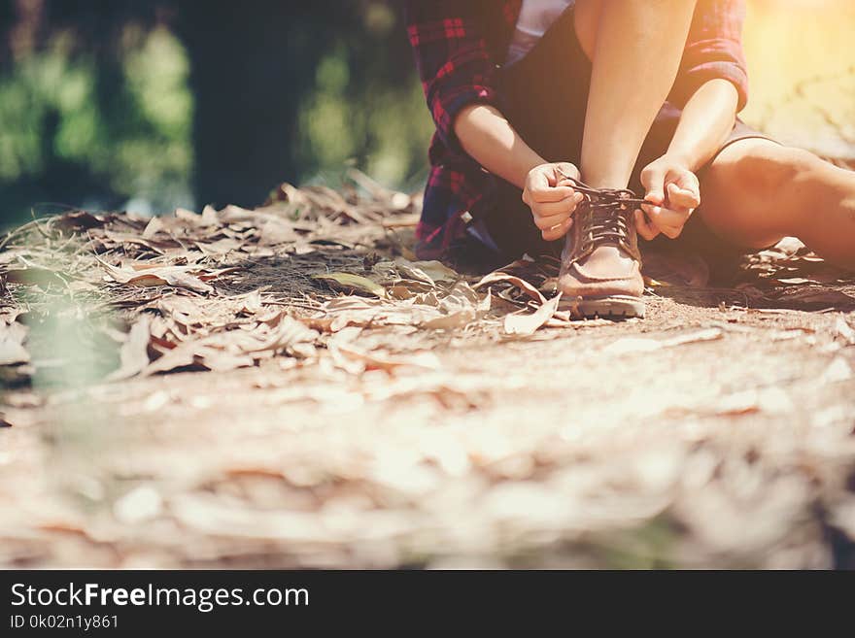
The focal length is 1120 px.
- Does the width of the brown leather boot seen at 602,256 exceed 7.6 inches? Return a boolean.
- False
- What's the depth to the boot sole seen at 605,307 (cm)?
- ~127.0 centimeters.
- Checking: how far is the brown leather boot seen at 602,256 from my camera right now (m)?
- ~1.287 meters.
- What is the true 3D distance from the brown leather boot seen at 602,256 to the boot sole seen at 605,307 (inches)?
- ~2.4 inches.
